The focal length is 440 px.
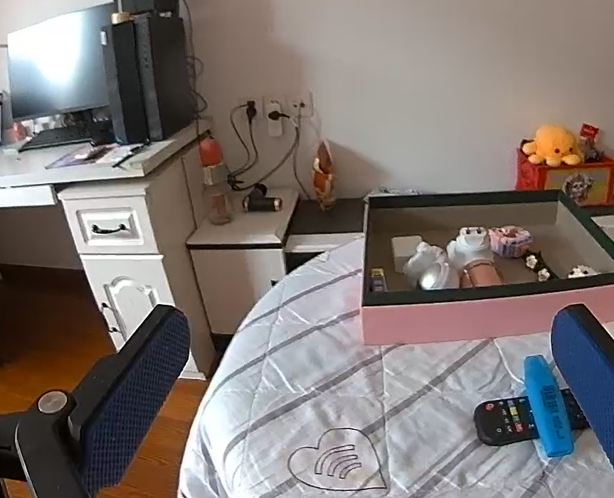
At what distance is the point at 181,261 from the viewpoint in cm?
126.1

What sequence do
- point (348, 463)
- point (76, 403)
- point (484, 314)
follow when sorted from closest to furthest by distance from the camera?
point (76, 403) → point (348, 463) → point (484, 314)

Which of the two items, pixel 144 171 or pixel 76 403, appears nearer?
pixel 76 403

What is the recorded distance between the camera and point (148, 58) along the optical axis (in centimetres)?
109.2

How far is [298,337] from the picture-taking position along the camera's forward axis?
0.421 meters

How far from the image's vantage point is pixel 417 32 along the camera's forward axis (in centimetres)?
127.1

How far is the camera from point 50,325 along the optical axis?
164.4cm

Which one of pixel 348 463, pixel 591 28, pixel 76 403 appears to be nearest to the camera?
pixel 76 403

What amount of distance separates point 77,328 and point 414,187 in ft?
4.757

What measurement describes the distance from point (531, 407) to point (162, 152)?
1.083 m

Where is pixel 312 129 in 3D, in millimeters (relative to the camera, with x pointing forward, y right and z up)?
(1462, 16, 406)

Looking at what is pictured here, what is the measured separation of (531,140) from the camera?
4.517 feet

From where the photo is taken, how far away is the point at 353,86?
4.527 feet

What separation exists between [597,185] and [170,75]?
1.431 meters

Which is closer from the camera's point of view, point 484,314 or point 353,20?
point 484,314

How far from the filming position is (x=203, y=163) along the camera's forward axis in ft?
4.132

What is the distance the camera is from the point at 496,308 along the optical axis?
0.373 meters

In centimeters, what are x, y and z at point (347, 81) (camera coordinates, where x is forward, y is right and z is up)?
(137.4, 12.8, 55.3)

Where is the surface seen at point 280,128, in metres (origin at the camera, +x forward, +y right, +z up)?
(1.463, -0.095, 0.407)

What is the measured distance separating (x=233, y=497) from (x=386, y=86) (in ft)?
4.392

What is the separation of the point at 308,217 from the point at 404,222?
0.863 meters

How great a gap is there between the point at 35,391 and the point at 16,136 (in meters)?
1.049

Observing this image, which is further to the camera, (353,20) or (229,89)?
(229,89)
